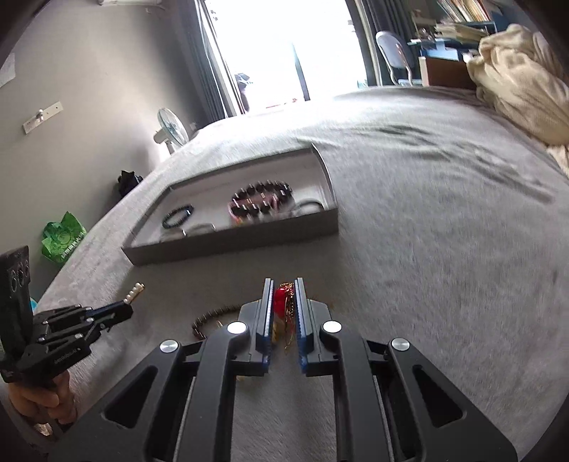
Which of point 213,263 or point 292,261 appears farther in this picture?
point 213,263

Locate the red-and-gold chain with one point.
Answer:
(285, 302)

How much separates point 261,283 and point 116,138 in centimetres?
184.8

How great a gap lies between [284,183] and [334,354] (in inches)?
10.85

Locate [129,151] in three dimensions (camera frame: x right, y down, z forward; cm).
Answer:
(-125.5, -67.3, 138.8)

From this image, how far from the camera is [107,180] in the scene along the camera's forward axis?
3.981ft

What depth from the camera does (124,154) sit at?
4.402 ft

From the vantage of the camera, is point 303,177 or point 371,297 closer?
point 371,297

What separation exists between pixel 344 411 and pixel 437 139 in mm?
511

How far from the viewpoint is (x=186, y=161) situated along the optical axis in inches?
24.98

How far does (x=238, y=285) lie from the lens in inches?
8.15

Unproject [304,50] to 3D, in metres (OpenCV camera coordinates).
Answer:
(0.273, -2.149, 1.903)

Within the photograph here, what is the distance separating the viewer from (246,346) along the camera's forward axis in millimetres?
72

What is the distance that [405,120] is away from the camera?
45.8 cm

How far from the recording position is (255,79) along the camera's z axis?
2.44m

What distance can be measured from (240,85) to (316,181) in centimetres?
286.0

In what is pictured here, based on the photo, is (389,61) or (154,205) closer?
(154,205)

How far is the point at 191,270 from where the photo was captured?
0.24 meters
